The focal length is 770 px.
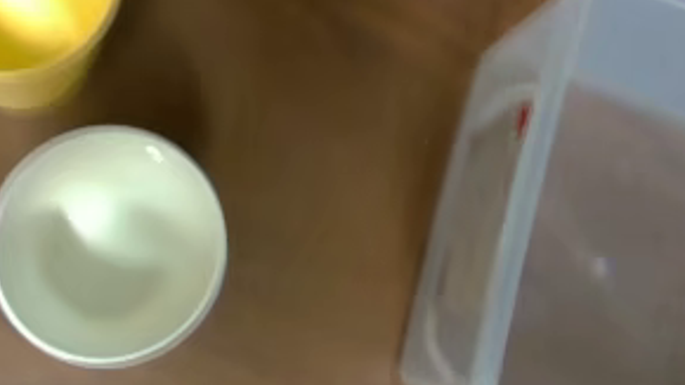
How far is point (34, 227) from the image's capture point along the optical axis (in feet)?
0.910

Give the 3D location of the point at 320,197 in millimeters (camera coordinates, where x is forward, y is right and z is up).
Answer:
(354, -11, -3)

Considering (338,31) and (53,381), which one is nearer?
(53,381)

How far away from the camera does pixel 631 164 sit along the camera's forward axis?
404 millimetres

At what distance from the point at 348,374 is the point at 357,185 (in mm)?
86

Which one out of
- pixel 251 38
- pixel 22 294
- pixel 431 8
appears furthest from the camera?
pixel 431 8

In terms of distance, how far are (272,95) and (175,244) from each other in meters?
0.089

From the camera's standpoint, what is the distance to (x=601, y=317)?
1.267 feet

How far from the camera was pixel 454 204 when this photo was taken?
338 mm

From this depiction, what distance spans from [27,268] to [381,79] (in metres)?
0.184

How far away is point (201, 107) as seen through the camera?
0.344m

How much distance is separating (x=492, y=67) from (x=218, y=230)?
0.528 ft

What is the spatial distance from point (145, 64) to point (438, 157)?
5.55 inches

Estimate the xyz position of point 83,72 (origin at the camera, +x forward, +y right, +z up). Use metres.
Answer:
(0.305, -0.104, 0.049)

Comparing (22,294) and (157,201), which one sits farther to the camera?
(157,201)

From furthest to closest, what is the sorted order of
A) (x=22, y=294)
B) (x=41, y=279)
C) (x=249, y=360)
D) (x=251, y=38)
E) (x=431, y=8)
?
(x=431, y=8) > (x=251, y=38) > (x=249, y=360) > (x=41, y=279) > (x=22, y=294)

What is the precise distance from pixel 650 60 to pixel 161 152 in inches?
8.86

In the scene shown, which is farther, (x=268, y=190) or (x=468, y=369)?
(x=268, y=190)

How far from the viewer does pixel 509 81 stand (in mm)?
322

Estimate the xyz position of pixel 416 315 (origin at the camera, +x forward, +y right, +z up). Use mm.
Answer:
(345, 32, -54)

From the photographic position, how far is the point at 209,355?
32.7 cm

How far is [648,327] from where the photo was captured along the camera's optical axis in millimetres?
393

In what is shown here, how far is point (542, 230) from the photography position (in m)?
0.384
